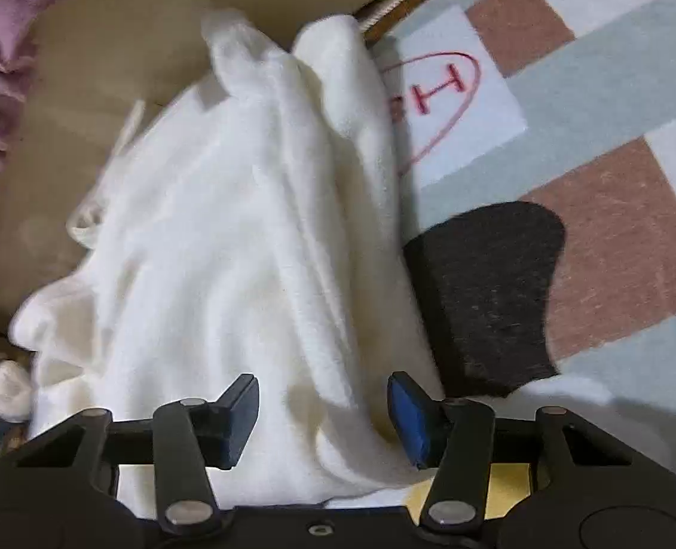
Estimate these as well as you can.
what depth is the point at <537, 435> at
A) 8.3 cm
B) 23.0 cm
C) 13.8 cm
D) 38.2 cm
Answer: A
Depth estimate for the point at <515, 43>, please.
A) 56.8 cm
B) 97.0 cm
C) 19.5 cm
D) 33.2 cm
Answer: C
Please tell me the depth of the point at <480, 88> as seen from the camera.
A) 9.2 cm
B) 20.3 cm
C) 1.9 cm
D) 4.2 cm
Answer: B
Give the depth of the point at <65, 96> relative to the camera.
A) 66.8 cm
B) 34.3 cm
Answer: B
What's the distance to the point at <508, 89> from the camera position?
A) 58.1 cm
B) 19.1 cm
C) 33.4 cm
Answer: B
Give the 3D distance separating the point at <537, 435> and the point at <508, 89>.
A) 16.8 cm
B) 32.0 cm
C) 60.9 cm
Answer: A
